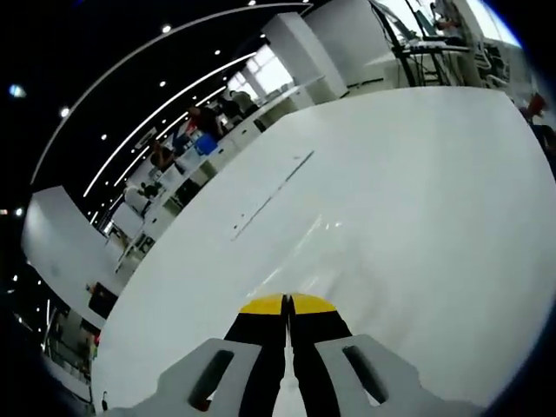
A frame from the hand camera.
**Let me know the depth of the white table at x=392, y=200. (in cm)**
Estimated at 22.2 centimeters.

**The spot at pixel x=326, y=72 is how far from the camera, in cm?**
329.2 centimeters.

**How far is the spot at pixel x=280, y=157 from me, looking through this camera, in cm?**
Looks like 55.9 centimeters.

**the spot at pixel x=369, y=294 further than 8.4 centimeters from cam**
yes

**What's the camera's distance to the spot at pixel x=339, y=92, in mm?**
Looks like 3575 millimeters.

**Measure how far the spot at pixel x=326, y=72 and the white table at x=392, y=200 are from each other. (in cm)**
Best guess: 445.6 centimeters.

